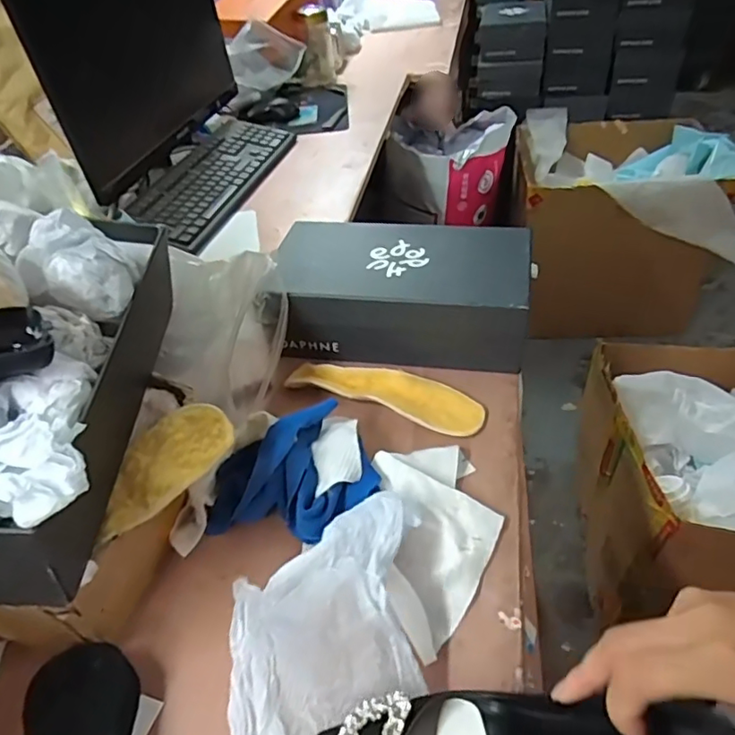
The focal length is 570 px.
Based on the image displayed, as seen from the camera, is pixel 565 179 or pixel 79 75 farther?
pixel 565 179

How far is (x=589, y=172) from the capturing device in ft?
5.102

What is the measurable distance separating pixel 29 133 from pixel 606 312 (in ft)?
5.710

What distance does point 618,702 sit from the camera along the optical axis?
0.254m

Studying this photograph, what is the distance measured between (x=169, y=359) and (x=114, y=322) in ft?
0.372

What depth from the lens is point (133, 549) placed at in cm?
46.6

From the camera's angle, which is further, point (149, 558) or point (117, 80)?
point (117, 80)

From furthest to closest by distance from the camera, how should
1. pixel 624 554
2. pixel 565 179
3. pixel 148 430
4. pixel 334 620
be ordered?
pixel 565 179, pixel 624 554, pixel 148 430, pixel 334 620

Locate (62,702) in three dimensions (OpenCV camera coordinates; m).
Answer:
(-0.200, 0.220, 0.387)

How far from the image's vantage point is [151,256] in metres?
0.519

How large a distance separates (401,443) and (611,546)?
60.7 centimetres

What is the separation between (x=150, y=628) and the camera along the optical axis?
459 mm

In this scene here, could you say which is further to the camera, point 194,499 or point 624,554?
point 624,554

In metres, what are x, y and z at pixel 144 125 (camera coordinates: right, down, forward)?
(-0.447, -0.487, 1.171)

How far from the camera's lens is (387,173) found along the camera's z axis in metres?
1.438

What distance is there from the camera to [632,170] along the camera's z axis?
152.0cm

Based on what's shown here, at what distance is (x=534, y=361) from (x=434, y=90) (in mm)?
786

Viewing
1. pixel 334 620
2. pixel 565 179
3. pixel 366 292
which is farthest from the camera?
pixel 565 179

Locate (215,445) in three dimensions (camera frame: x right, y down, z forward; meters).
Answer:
(-0.119, 0.061, 0.455)

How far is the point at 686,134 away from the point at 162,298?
1.488 m

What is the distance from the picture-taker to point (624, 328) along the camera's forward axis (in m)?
2.083

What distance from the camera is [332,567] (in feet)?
1.296

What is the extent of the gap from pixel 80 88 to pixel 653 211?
4.015ft
